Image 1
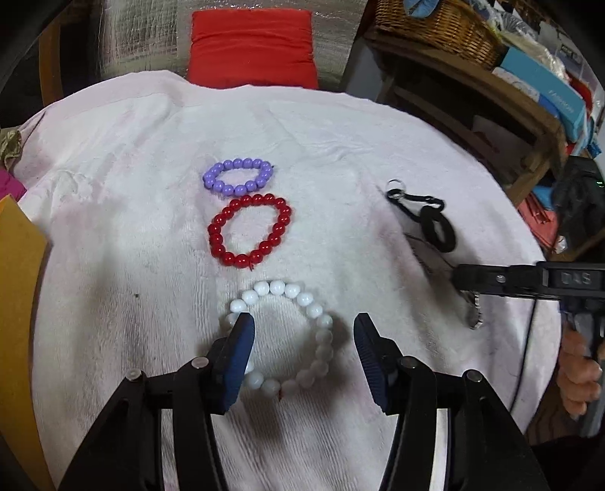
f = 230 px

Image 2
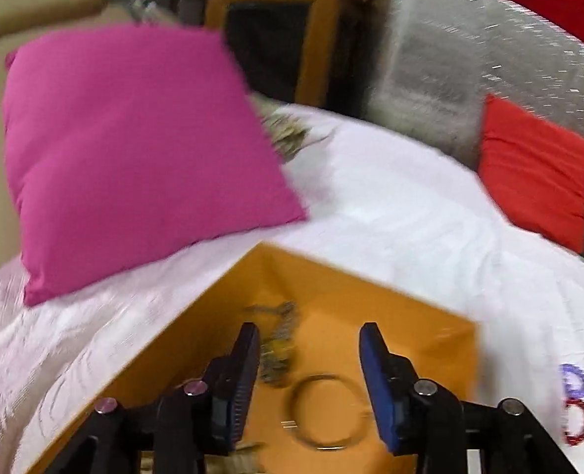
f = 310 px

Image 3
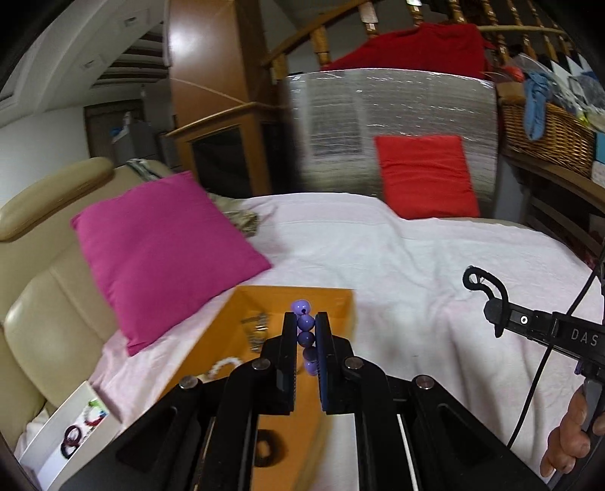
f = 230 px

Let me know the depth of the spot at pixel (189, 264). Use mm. 420
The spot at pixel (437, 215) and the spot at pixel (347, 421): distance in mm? 747
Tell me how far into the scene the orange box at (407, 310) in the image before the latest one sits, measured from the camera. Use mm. 218
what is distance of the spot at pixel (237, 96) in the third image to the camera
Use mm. 711
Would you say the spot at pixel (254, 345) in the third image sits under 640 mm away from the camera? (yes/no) yes
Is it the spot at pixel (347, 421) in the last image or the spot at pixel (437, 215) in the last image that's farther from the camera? spot at pixel (437, 215) in the last image
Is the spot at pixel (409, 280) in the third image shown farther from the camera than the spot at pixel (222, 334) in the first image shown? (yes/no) yes
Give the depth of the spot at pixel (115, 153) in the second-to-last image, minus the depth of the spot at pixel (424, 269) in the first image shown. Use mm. 86
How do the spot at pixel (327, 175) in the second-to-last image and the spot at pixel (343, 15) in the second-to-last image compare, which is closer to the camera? spot at pixel (327, 175) in the second-to-last image
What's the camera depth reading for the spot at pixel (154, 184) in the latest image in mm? 466
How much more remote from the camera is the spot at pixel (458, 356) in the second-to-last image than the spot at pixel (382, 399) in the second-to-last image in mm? 127
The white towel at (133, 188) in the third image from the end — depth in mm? 168
